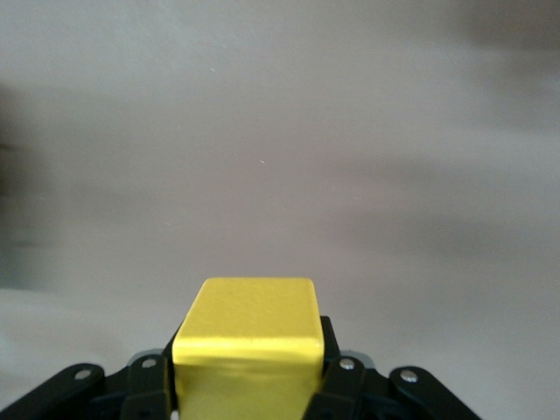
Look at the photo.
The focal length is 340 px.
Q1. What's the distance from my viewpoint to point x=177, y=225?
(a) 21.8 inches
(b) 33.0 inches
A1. (a) 21.8 inches

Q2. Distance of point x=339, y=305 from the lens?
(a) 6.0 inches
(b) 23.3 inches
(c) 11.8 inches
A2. (b) 23.3 inches

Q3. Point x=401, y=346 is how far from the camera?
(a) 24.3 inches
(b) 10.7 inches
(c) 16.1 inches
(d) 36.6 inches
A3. (a) 24.3 inches

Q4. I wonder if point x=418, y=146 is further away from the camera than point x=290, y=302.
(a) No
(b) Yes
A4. (b) Yes

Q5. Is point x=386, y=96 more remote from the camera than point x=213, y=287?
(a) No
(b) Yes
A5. (b) Yes

